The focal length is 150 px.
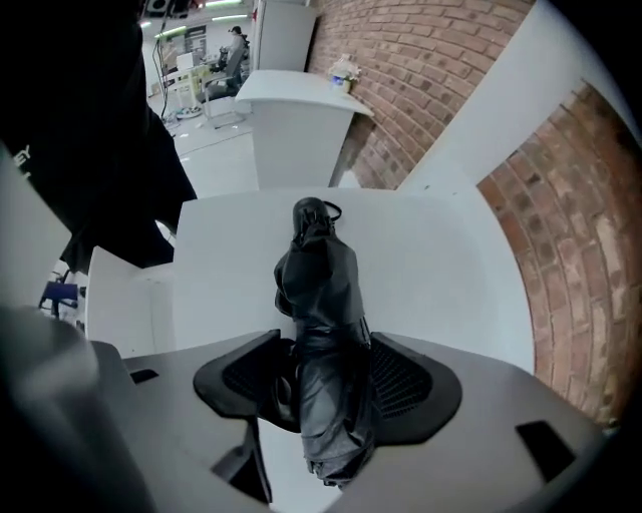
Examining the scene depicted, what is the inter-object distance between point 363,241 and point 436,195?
25.4 cm

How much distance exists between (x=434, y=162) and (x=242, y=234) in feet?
1.026

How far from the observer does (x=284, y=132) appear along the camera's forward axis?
0.567 m

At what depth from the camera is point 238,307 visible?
0.150 m

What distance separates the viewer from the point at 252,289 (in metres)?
0.160

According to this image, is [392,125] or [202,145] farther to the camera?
[202,145]

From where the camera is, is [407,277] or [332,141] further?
[332,141]

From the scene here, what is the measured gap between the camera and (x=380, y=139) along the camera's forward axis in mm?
603

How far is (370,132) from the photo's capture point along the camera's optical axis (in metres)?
0.639

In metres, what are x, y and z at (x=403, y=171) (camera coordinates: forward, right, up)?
(0.553, 0.353, 0.370)

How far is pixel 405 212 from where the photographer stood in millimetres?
255

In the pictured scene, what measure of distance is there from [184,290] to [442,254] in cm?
41.0

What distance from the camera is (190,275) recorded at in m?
0.151

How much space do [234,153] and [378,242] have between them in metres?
1.507

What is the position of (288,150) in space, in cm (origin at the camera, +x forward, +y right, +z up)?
(66.5, -16.7, 54.2)

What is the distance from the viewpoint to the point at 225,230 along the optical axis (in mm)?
177

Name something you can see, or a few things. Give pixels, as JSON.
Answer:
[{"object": "umbrella", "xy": [319, 290]}]

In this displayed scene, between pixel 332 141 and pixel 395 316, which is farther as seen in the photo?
pixel 332 141
